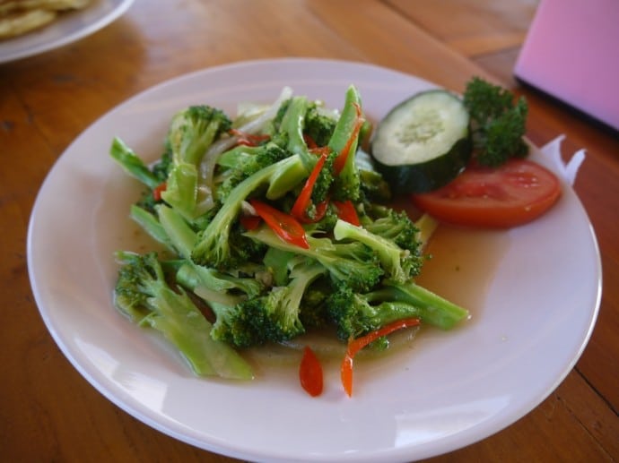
<question>Where along the depth axis is point (294, 348), counting from the camera? A rough figure will do. Don't use digits.</question>
<answer>twenty-nine centimetres</answer>
<question>I wonder if the broccoli floret located at (387, 309) is further away from the camera than the cucumber slice located at (422, 141).</question>
<answer>no</answer>
<question>how far away is the broccoli stem located at (429, 304) from the cucumber slice located at (422, 141)
A rough figure will do. Don't use digits.</question>
<answer>nine centimetres</answer>
